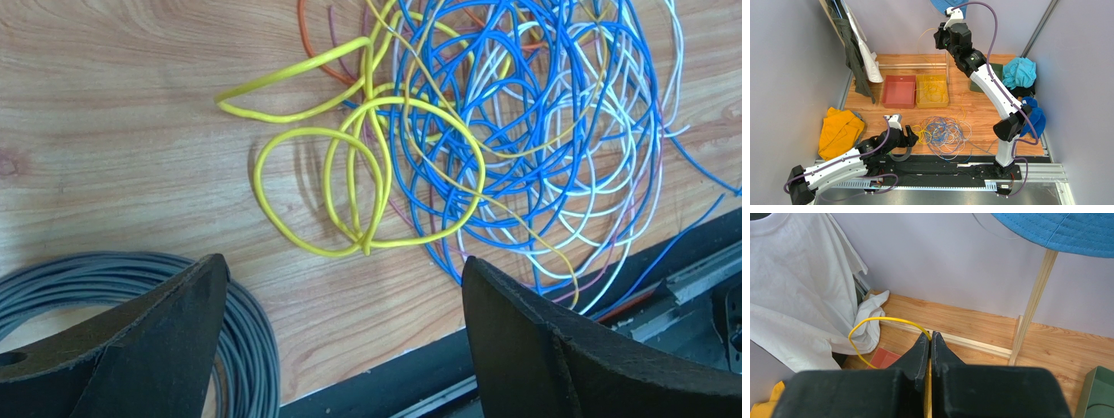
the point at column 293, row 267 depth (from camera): 8.1 in
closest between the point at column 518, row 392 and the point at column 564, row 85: the point at column 518, row 392
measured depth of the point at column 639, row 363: 2.9 in
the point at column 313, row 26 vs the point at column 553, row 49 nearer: the point at column 313, row 26
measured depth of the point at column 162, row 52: 6.9 in
